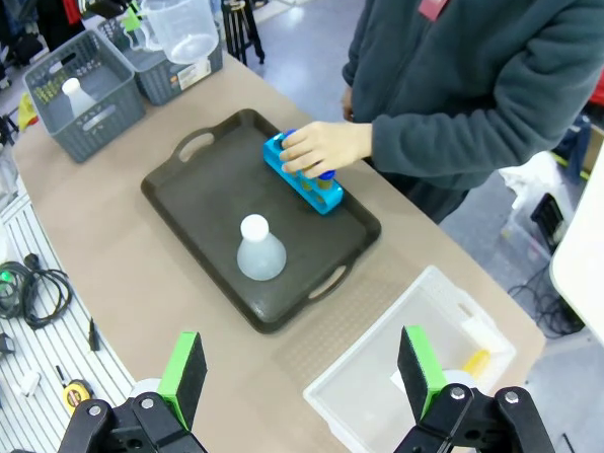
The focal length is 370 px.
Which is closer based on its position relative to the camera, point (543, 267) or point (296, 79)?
point (543, 267)

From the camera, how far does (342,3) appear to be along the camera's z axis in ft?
7.97

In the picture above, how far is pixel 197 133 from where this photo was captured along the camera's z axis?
70.7 centimetres

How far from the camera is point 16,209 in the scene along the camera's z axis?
2.682ft

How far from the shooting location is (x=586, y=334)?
1438mm

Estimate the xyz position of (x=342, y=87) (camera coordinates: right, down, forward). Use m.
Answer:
(0.234, -0.809, 2.036)

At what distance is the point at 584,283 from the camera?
2.091ft

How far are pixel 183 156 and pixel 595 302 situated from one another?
0.95 m

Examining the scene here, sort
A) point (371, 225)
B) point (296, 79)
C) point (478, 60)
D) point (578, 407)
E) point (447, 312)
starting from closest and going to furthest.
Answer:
1. point (478, 60)
2. point (447, 312)
3. point (371, 225)
4. point (578, 407)
5. point (296, 79)

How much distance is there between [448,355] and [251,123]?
596 millimetres

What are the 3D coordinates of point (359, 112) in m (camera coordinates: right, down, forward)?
(0.120, -0.237, 0.739)

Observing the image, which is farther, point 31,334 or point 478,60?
point 31,334

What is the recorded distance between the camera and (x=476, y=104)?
546 mm

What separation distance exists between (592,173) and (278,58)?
187.5 centimetres

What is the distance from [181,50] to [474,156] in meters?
0.46

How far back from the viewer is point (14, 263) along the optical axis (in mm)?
720

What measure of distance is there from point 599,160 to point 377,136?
76.0 centimetres

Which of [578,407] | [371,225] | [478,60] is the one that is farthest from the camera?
[578,407]

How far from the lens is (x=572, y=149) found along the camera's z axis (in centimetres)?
171.4

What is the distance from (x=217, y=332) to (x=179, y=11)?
495 millimetres

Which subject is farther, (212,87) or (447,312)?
(212,87)

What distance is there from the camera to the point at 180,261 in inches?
25.01

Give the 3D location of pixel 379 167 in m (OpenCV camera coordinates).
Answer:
(0.127, -0.096, 0.588)
